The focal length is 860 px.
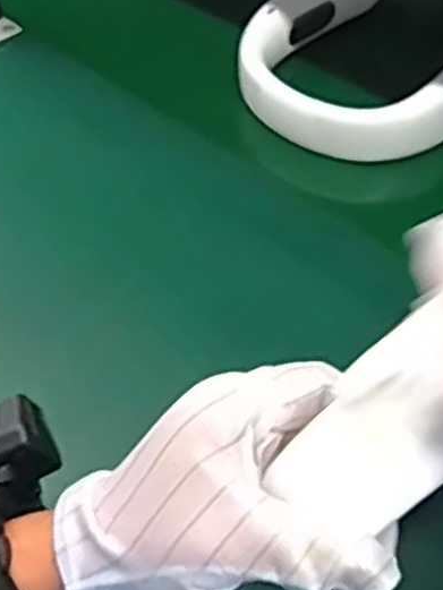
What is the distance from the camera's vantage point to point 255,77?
0.634 m

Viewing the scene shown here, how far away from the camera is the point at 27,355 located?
66.9 cm

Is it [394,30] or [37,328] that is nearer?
[37,328]

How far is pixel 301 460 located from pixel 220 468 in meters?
0.028

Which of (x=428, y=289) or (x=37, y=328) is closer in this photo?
(x=428, y=289)

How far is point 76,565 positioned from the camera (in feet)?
1.032

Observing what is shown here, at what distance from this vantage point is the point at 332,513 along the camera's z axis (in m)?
0.287

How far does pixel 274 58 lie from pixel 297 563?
492 mm

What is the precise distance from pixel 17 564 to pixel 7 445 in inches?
1.81

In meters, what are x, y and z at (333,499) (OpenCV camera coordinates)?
(0.037, 0.067, 0.287)

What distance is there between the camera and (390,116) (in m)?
0.604

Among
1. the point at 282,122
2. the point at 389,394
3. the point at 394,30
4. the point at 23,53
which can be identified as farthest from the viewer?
the point at 394,30

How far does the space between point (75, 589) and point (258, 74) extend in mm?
425

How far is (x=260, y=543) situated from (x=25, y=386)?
41.1 cm

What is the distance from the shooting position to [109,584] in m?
0.309

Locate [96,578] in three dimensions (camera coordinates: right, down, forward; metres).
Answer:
(-0.044, 0.099, 0.311)

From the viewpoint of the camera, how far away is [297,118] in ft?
2.044

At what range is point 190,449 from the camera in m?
0.301

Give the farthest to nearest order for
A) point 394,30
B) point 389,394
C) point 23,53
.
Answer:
point 394,30 → point 23,53 → point 389,394

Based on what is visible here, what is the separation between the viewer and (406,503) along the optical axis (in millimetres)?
282

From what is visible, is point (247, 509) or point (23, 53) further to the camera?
point (23, 53)

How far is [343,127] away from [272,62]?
0.371 feet

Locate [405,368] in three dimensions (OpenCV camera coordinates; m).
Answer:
(0.059, 0.024, 0.279)
